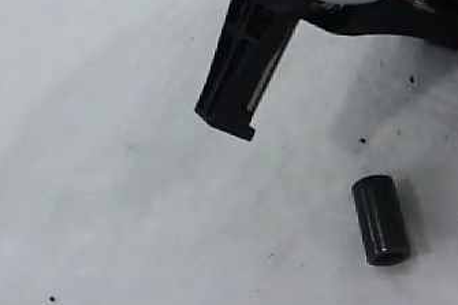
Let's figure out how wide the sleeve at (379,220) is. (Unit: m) approximately 0.018 metres
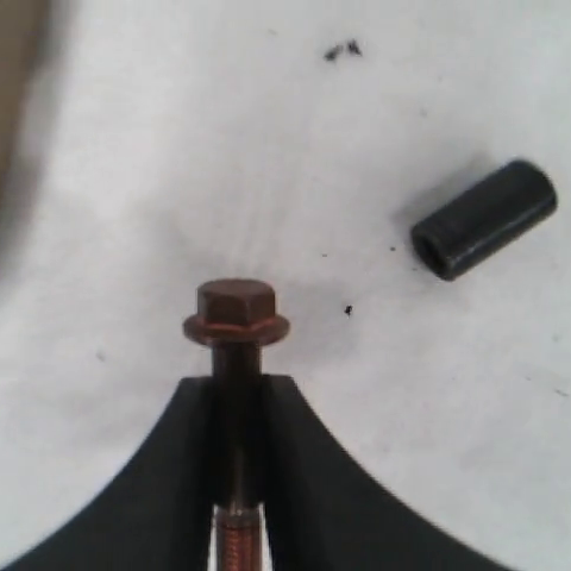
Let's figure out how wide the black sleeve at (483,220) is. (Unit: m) approximately 0.017 metres
